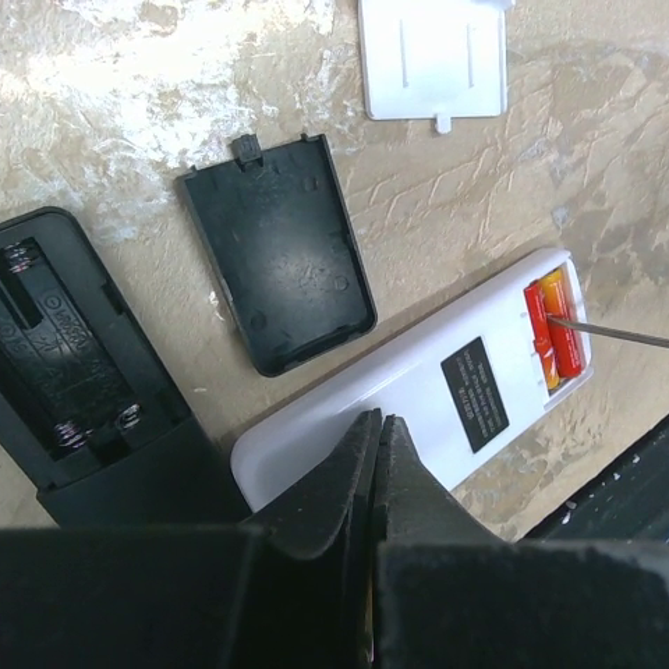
breadth of the black cover plate at (278, 251) = 3.9 centimetres
the white cover plate at (434, 59) to the white remote at (414, 395) straight line = 9.9 centimetres
nearest pick (the white cover plate at (434, 59), the black remote at (62, 356)) = The black remote
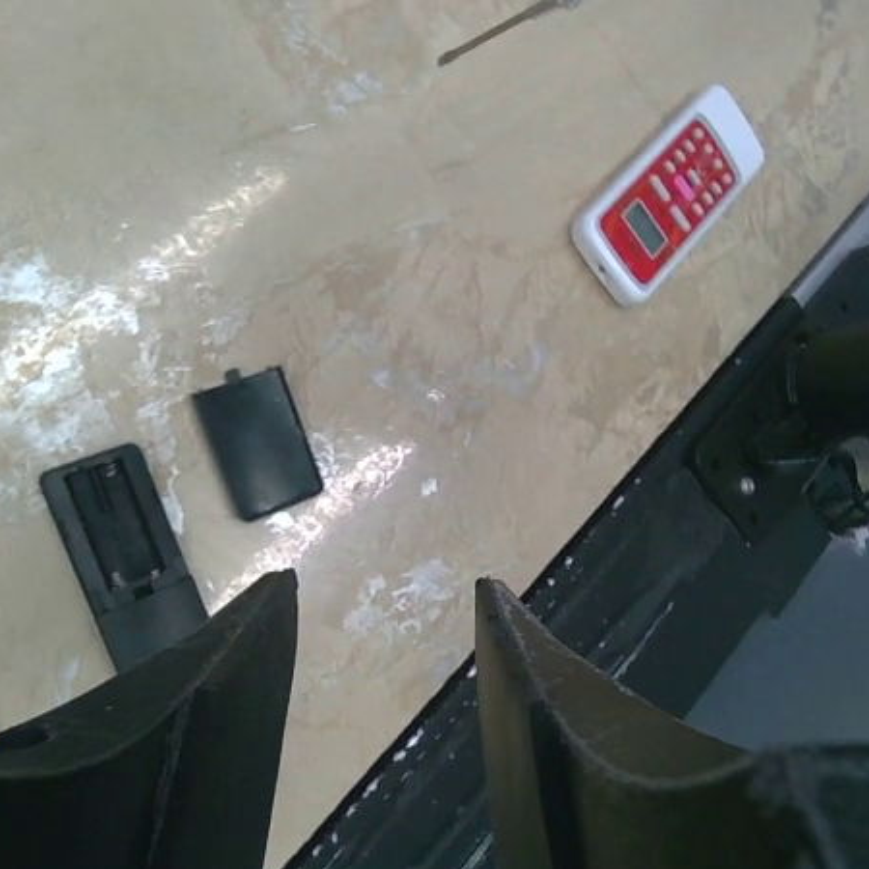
breadth of the small flat black cover plate = 3.8 centimetres
the small flat black cover plate at (261, 445) to the black remote at (120, 551) straight line = 6.7 centimetres
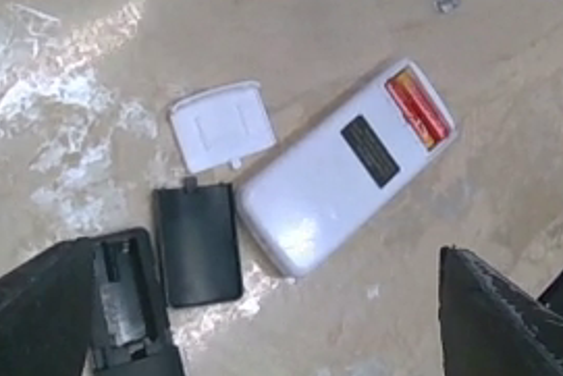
breadth of the white cover at (219, 125) = 4.8 centimetres
the seated battery at (414, 109) to the black cover at (196, 244) straight line = 14.1 centimetres
